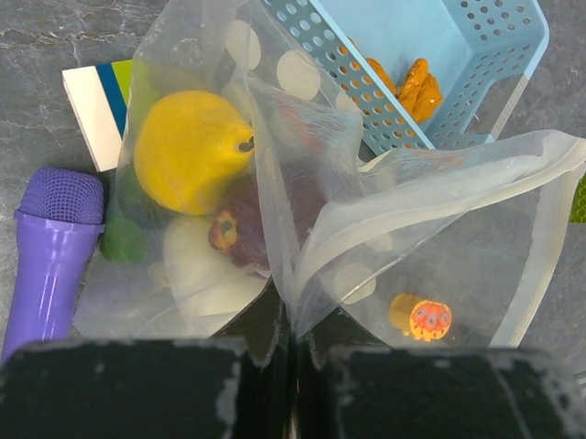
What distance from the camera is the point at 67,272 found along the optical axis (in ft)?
0.79

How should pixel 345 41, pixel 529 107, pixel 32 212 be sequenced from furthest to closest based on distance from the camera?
pixel 529 107
pixel 345 41
pixel 32 212

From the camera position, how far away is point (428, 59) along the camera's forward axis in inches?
16.61

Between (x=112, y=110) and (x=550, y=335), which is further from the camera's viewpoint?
(x=550, y=335)

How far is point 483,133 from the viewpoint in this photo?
358 millimetres

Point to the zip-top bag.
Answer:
[456,183]

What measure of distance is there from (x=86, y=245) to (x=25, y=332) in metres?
0.06

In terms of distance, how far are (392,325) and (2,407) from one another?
41.7 centimetres

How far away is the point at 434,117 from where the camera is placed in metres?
0.41

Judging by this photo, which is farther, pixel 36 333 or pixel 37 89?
pixel 37 89

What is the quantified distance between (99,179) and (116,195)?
0.047 feet

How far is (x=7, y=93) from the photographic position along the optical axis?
0.25 m

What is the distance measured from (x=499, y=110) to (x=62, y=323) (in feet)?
1.27

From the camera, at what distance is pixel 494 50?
0.43 metres

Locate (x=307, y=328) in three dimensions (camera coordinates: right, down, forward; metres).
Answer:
(0.003, 0.024, 0.086)

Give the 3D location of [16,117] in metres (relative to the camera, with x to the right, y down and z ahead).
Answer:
(-0.177, -0.066, 0.256)

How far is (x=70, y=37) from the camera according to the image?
267mm

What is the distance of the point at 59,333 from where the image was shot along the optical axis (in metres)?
0.25
